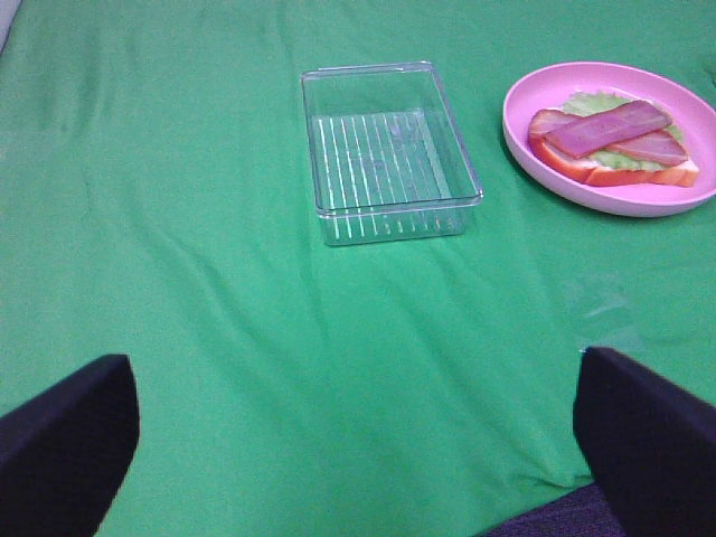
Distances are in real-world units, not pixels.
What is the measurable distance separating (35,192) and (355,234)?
0.289m

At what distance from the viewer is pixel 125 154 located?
53.0 cm

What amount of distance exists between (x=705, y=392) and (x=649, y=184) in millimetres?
199

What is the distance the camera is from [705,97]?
0.599 meters

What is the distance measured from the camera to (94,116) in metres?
0.566

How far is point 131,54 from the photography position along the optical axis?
0.639 metres

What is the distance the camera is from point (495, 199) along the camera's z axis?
1.639ft

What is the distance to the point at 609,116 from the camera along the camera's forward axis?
529 mm

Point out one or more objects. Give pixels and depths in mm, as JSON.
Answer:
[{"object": "tray", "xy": [393, 206], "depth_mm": 428}, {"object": "plate", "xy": [526, 122], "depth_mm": 555}]

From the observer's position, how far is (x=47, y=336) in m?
0.405

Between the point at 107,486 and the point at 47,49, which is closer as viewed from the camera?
the point at 107,486

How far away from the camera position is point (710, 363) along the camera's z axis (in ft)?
1.310

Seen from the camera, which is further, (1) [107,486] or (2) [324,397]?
(2) [324,397]

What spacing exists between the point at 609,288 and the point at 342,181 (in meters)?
0.242

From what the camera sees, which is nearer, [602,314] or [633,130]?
[602,314]

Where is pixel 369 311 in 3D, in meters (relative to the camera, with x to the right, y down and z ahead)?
(0.011, 0.052, 0.421)

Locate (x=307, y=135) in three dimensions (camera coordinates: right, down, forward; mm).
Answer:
(-49, -108, 553)

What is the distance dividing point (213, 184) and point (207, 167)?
0.94 inches
